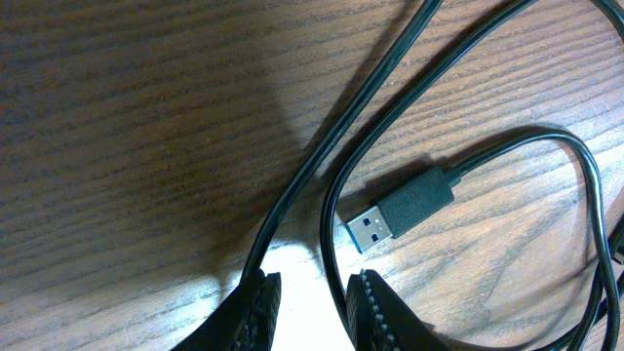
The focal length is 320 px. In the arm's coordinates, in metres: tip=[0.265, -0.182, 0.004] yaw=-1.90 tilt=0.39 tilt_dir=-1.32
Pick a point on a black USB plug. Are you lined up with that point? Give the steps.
Black USB plug: pixel (423, 195)
Going straight down, the gripper lands at: (296, 262)
Error right in the picture ≈ 0.044 m
Error up in the picture ≈ 0.022 m
Picture right, in the arm's axes = (cos(yaw), sin(yaw)) = (cos(-1.90), sin(-1.90)) = (-0.323, -0.946)
Picture up, in the arm's axes = (-sin(yaw), cos(yaw)) = (0.946, -0.323)
Move = error right × picture right + error up × picture up = 0.044 × (-0.323, -0.946) + 0.022 × (0.946, -0.323) = (0.007, -0.049) m
Target = tip + move = (0.265, -0.182) + (0.007, -0.049) = (0.272, -0.231) m
Length of the move = √(0.007² + (-0.049)²) = 0.049 m
Lined up (within 0.02 m)? 0.049 ≥ 0.02, so no
